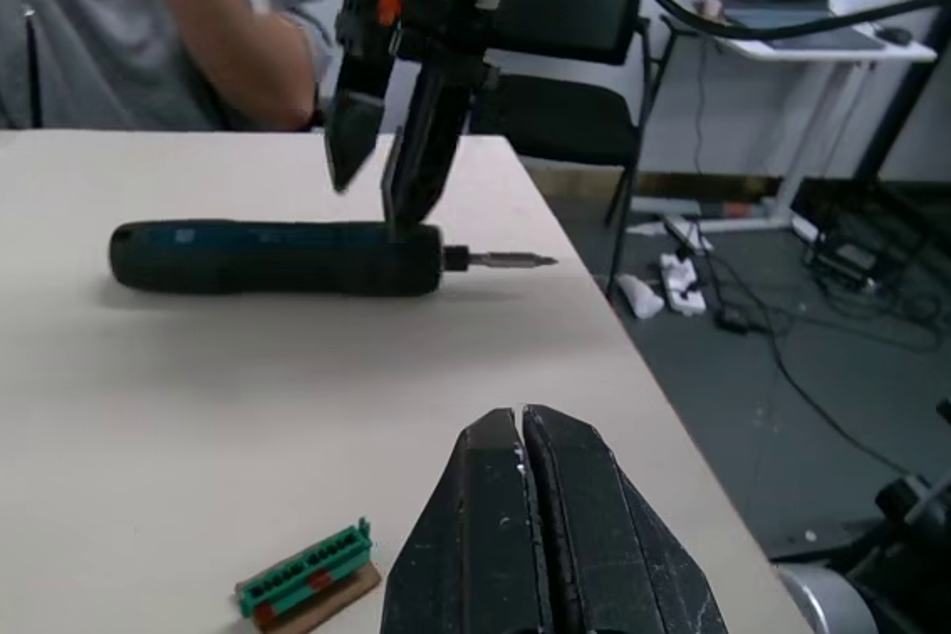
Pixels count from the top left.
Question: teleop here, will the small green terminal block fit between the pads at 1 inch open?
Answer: yes

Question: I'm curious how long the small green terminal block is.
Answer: 1.8 inches

